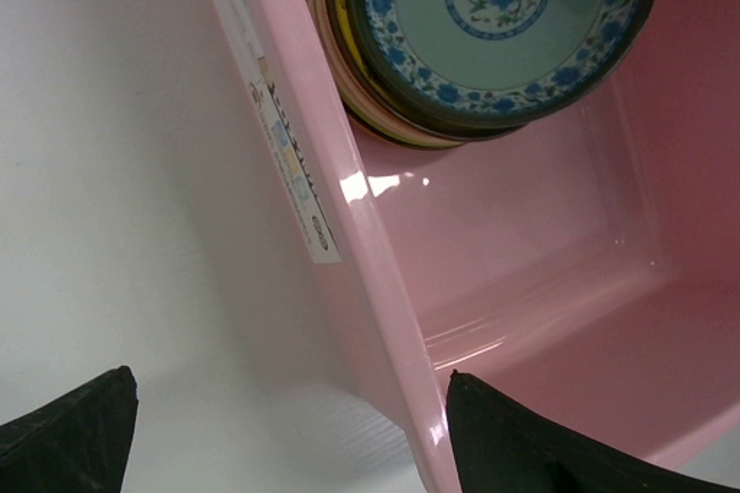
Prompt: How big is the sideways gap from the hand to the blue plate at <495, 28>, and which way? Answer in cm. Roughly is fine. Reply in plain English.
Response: The horizontal offset in the image from the tool tip to the blue plate at <495, 28> is 10 centimetres right.

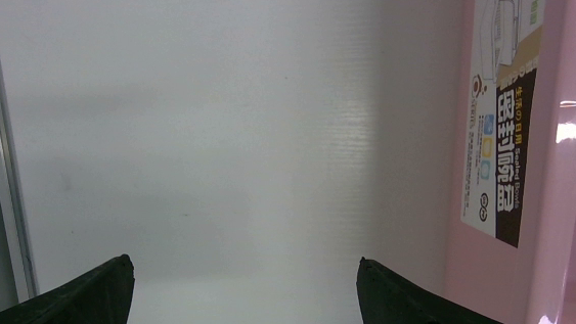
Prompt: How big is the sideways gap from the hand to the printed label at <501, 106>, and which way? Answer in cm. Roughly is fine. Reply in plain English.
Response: The horizontal offset in the image from the tool tip to the printed label at <501, 106> is 14 centimetres right.

